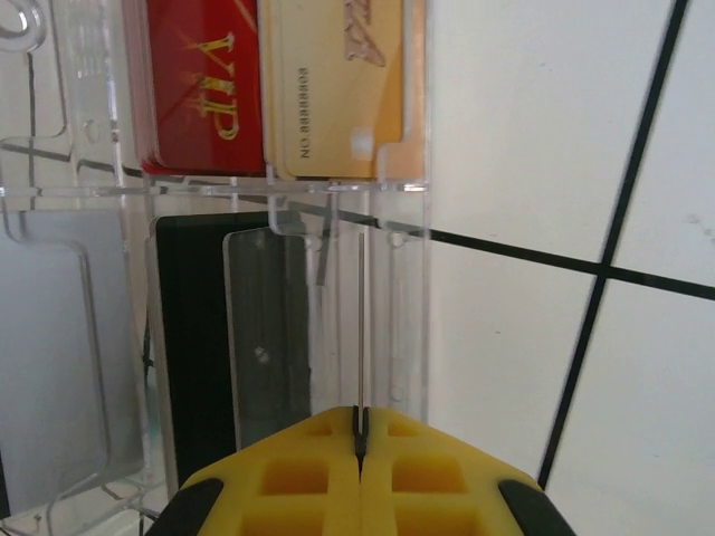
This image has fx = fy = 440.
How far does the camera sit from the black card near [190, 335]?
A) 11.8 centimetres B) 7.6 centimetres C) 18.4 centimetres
A
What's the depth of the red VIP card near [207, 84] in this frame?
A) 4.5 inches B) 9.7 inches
A
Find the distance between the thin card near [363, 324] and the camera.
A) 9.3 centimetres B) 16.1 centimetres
B
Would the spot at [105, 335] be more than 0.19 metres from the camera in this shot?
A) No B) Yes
A
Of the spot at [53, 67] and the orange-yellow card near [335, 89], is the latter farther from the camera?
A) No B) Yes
A
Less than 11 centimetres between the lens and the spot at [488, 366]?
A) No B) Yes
A
